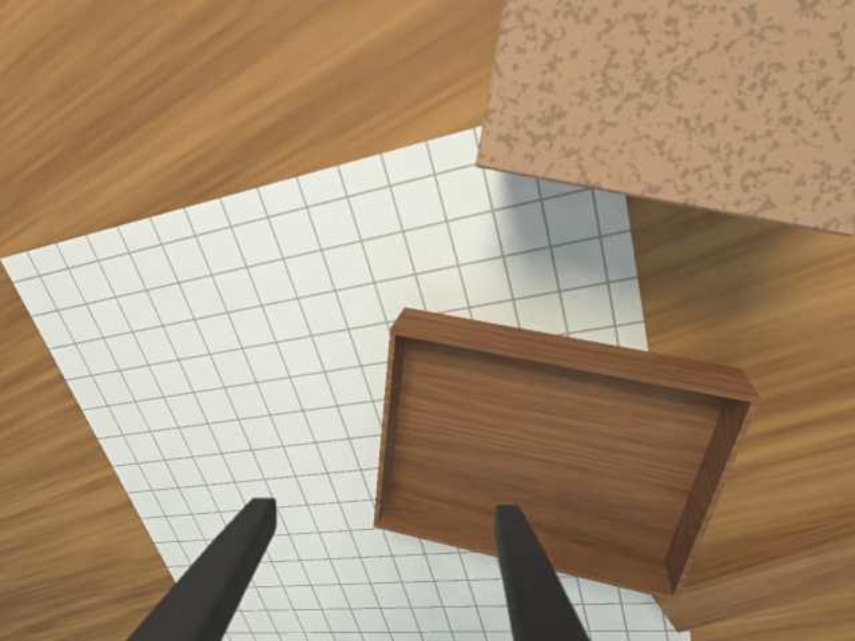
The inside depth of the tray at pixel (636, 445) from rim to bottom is 1.9 cm.
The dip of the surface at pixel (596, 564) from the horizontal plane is 90 deg.
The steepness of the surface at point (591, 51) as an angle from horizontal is 0 deg.
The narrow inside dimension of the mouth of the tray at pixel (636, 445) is 9.3 cm.
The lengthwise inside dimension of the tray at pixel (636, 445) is 12.4 cm.
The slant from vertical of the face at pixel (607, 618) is 90 deg.
